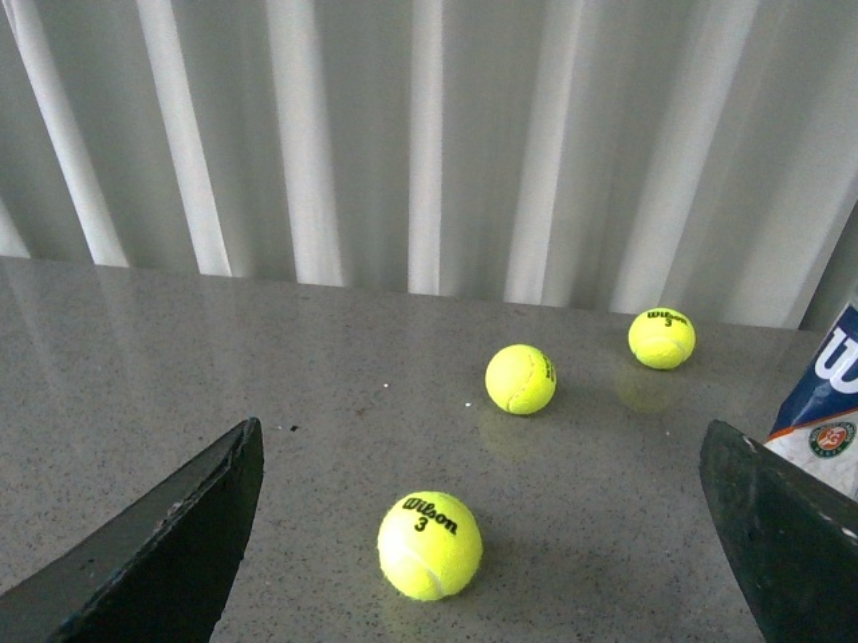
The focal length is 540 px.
image from the wrist: is it up or down to get on the yellow ball at (431, 543) -> Down.
Quick one: depth of the yellow ball at (431, 543)? Measure in mm. -> ~324 mm.
Where does the yellow ball at (431, 543) sit laterally compared with the fingertips? Measure in mm. -> Left by 7 mm.
